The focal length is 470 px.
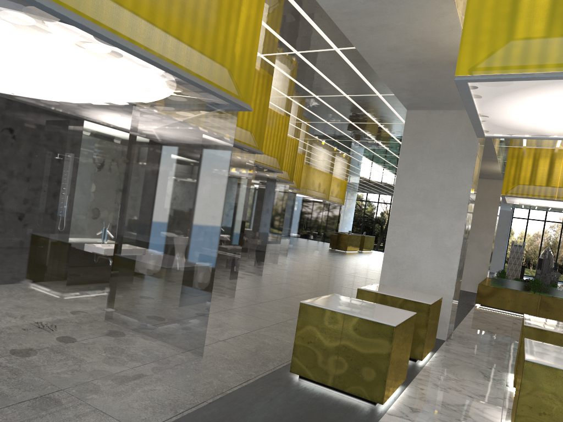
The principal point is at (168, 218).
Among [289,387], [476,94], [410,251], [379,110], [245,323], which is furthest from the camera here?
[379,110]

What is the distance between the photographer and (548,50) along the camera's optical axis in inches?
188

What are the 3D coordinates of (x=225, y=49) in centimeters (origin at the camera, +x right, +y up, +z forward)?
(80, 230, 641)

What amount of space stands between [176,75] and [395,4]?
10.5ft

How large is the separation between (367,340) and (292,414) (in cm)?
149

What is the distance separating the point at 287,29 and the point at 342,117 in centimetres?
779

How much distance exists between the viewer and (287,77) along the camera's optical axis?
12.2 m

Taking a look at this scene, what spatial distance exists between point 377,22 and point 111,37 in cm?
440

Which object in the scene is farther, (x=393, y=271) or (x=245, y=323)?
(x=393, y=271)

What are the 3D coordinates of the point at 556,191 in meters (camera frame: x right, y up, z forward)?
(13.21, 0.90, 15.92)

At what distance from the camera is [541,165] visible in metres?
16.2

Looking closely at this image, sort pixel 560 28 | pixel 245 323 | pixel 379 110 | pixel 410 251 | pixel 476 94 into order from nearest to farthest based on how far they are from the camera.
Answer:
pixel 560 28 → pixel 476 94 → pixel 245 323 → pixel 410 251 → pixel 379 110

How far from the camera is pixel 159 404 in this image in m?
5.40

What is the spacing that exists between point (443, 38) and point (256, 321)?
6.24m

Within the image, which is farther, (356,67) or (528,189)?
(528,189)

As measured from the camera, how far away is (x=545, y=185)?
16115 millimetres

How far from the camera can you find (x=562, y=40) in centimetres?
471

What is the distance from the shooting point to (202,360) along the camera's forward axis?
279 inches

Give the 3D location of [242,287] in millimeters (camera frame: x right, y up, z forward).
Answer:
(2274, -2109, 14228)

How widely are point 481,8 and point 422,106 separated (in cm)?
654

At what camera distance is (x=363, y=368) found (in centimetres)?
625

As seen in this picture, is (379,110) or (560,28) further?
(379,110)

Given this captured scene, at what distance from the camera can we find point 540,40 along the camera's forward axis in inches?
190
